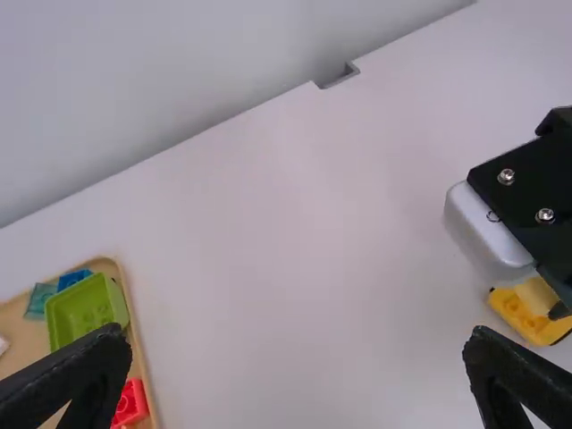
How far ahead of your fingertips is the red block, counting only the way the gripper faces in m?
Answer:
0.126
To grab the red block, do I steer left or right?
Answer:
left
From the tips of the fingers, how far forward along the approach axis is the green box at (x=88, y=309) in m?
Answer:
0.204
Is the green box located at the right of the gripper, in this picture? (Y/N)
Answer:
N.
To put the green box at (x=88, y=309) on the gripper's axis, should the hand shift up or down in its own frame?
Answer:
down
